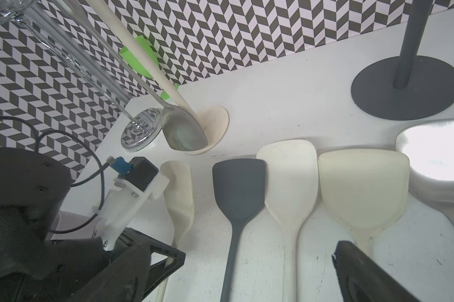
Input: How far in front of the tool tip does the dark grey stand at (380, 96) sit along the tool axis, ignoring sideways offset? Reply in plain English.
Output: The fingertips would draw level with the dark grey stand at (380, 96) after a forward move of 9.6 inches.
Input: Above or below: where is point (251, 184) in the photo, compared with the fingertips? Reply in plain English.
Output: Point (251, 184) appears above the fingertips in the photo.
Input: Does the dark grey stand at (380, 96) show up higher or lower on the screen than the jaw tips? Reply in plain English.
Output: In the frame, the dark grey stand at (380, 96) appears higher than the jaw tips.
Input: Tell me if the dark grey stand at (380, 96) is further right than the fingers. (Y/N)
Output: Y
